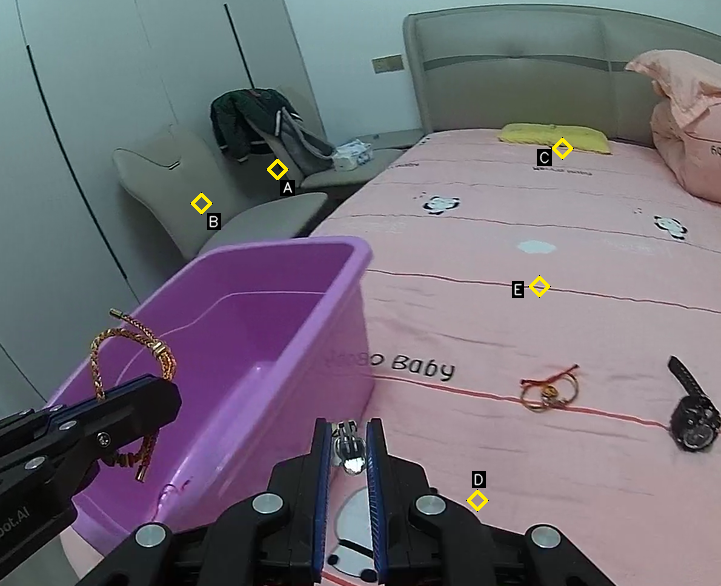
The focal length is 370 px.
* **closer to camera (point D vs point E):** point D
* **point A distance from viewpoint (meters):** 1.85
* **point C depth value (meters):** 1.24
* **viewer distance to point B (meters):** 1.23
